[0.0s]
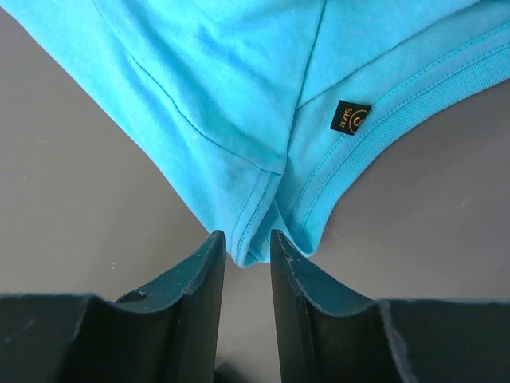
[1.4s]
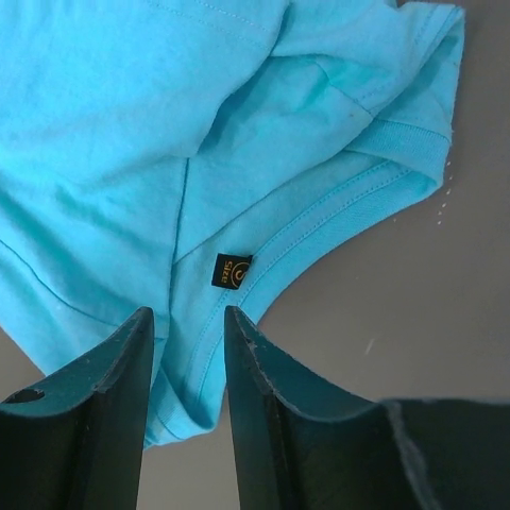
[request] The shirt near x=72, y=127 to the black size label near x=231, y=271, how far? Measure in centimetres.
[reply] Around 10.2 centimetres.
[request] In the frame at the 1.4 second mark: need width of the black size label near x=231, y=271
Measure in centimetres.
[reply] roughly 1.5 centimetres
